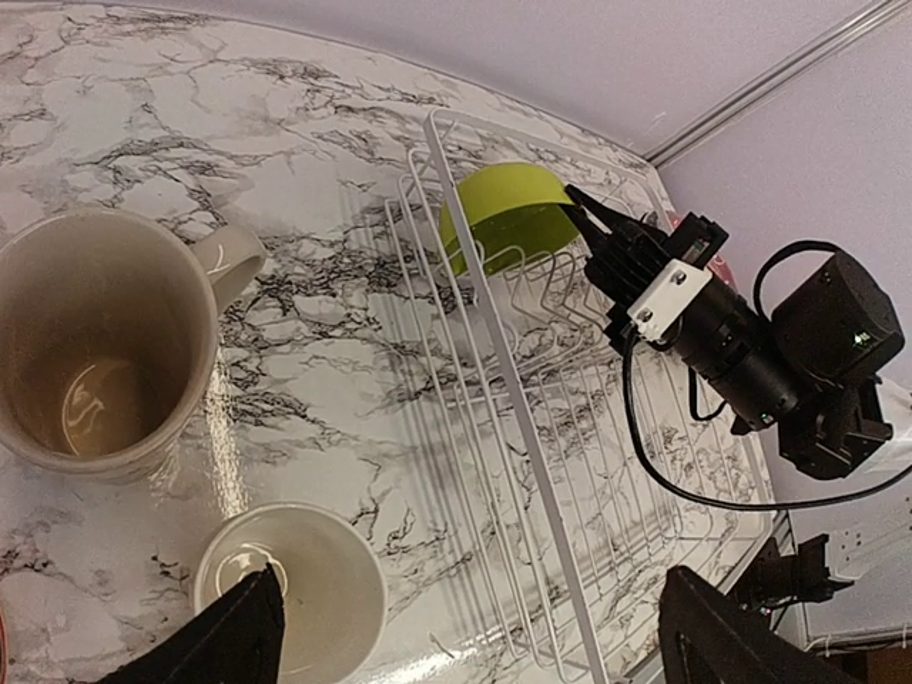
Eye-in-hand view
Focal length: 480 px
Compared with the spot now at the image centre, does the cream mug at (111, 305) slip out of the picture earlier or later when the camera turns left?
later
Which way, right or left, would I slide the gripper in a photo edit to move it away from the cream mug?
right
